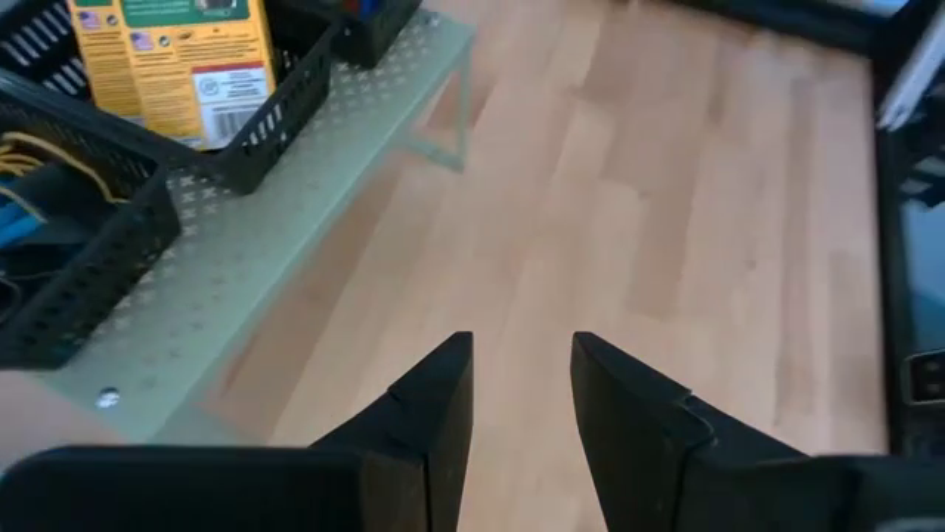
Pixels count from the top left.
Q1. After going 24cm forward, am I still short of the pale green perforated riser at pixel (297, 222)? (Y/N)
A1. N.

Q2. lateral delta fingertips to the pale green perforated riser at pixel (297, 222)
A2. 10.9cm to the left.

